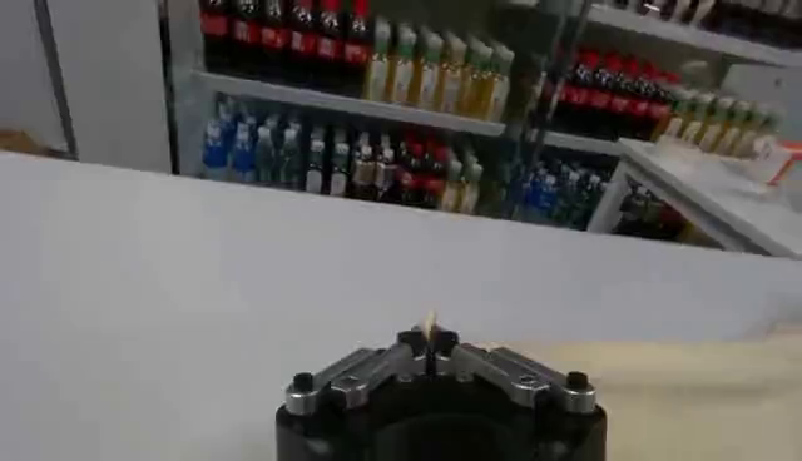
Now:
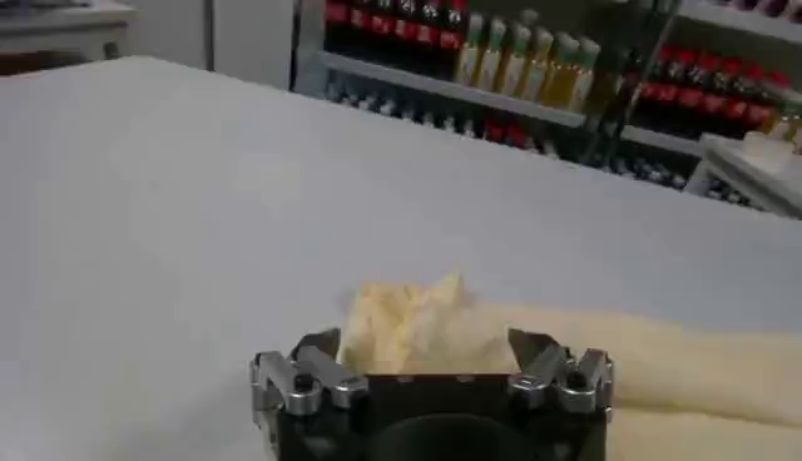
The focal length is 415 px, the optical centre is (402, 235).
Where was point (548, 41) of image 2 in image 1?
[461, 50]
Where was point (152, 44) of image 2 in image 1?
out of view
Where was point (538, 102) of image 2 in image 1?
[456, 113]
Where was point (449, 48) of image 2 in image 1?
[356, 61]
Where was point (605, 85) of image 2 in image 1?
[521, 91]
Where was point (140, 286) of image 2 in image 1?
out of view
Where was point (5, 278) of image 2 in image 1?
out of view
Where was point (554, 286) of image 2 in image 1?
out of view
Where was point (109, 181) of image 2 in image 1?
out of view
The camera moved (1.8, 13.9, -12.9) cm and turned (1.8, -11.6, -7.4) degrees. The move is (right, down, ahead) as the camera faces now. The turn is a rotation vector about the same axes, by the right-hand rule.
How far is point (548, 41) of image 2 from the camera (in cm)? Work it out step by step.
In image 1: (461, 50)
Lens distortion: small
Without the rotation = (461, 50) rotated by (-1.8, 11.6, 7.4) degrees = (573, 70)
Shift in y = 70 - 41 = 29 px
Pixels from centre = 70 - 235 = -165 px
Depth = (focal length * move down - pixels from centre * move ahead) / shift = (415 * 13.9 - (-165) * (-12.9)) / 29 = (5768.5 - 2128.5) / 29 = 3640 / 29 = 125.5 cm
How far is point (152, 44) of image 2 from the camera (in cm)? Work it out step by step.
In image 1: out of view, so can't triangulate
Depth by eye ~ 192.0 cm
